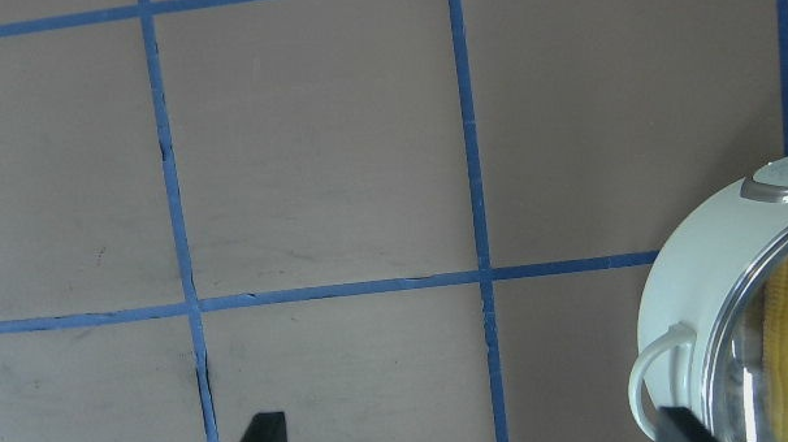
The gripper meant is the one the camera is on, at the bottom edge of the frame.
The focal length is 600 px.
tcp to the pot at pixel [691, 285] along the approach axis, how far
8.5 in
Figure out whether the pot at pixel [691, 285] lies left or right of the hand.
right
